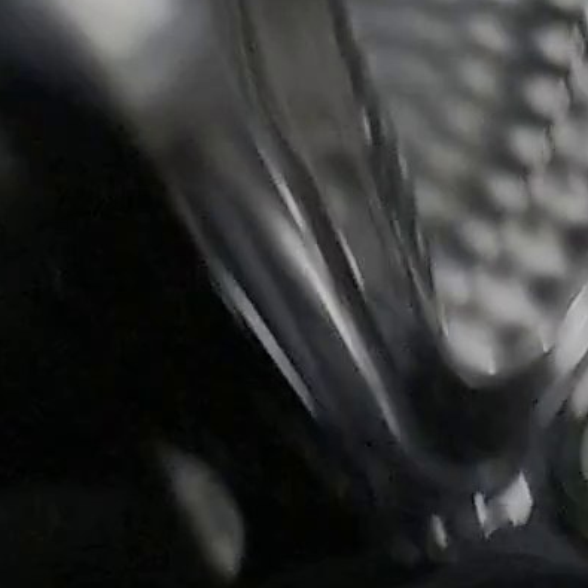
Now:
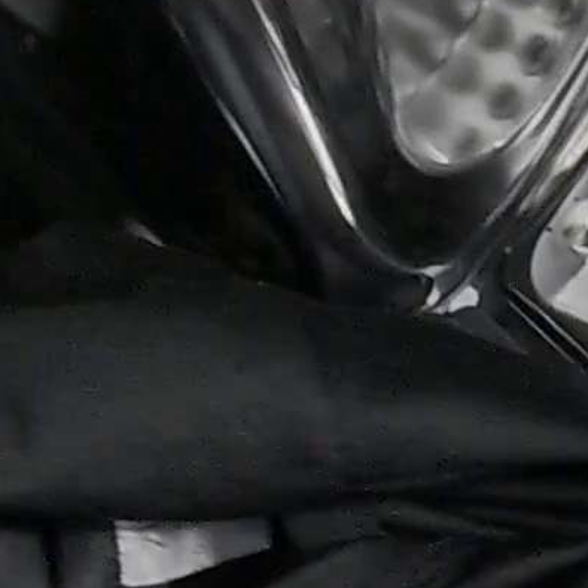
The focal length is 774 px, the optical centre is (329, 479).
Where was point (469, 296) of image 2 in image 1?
[521, 504]
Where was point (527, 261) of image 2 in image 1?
[582, 465]
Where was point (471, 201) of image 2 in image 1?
[521, 406]
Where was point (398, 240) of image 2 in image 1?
[444, 450]
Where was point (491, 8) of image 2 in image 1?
[530, 192]
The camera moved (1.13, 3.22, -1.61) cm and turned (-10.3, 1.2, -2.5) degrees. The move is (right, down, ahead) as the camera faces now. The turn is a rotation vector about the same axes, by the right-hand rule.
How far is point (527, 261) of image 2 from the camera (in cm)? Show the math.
Same point in image 1: (582, 465)
Lens distortion: too large to triangulate
Depth ≈ 31.5 cm
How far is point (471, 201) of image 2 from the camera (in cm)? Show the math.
Same point in image 1: (521, 406)
Lens distortion: too large to triangulate
Depth ≈ 31.0 cm
